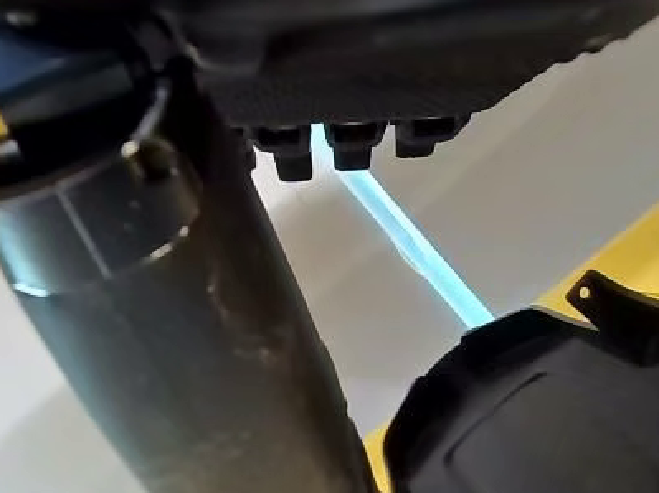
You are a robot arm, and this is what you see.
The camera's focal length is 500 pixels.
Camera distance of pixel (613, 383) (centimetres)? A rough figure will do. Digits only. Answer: 21
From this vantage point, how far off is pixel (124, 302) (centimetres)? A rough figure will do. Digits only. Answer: 5
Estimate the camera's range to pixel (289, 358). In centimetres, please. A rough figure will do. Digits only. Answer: 7
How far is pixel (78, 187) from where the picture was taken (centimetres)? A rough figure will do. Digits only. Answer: 5
